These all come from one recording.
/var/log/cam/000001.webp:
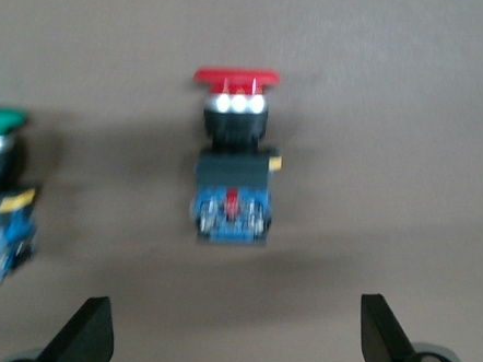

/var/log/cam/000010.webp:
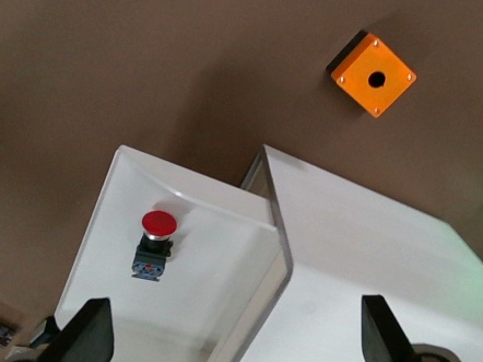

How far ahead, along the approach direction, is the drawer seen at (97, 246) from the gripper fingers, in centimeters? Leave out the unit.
33.9
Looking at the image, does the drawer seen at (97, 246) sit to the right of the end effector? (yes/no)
no
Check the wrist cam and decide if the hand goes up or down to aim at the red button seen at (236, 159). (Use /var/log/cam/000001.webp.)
up
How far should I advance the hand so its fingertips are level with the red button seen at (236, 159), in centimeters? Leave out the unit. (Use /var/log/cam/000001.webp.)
3.8
